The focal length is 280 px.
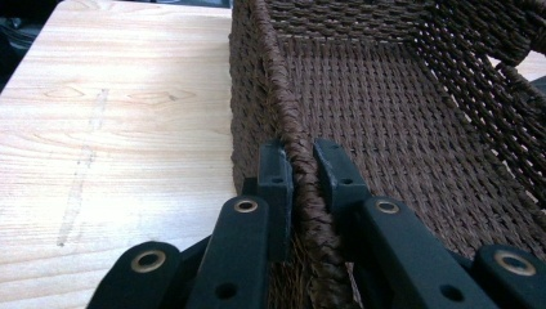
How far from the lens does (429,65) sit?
1.141ft

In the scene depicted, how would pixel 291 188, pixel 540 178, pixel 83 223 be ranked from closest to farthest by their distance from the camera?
pixel 291 188
pixel 83 223
pixel 540 178

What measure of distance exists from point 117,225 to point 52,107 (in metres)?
0.132

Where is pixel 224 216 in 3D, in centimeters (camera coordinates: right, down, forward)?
(-1.2, 1.5, 6.7)

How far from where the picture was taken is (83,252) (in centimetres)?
16.7

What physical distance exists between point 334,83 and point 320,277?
0.267 meters

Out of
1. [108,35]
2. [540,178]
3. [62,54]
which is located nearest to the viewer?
[540,178]

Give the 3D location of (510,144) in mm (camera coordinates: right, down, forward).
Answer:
(218, -9, 254)

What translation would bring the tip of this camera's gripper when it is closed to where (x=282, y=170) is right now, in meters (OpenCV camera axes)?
(-0.007, -0.003, -0.031)

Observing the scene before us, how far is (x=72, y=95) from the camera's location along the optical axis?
24.5cm

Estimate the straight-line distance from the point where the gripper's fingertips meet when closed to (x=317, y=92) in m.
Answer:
0.196

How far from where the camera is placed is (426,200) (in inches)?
8.91

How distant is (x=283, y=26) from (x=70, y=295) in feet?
1.068

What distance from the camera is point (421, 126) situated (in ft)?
0.925

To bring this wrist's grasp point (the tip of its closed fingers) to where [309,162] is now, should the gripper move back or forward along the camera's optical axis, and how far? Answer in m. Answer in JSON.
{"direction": "back", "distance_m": 0.024}

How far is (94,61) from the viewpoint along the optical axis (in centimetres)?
28.0

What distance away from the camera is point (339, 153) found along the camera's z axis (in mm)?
93

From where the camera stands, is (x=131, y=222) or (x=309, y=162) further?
(x=131, y=222)

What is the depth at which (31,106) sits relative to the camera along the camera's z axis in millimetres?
231

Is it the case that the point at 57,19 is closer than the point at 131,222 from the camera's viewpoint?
No

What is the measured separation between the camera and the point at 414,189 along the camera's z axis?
0.759 ft

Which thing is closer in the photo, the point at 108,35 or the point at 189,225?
the point at 189,225

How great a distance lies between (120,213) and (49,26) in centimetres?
25.9

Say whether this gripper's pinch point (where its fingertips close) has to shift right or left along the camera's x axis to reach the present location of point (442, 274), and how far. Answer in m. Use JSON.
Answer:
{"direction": "right", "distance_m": 0.021}

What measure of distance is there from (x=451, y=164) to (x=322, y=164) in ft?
0.737

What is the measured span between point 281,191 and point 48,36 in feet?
1.146

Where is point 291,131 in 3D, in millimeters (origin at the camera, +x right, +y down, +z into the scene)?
(6, -8, 94)
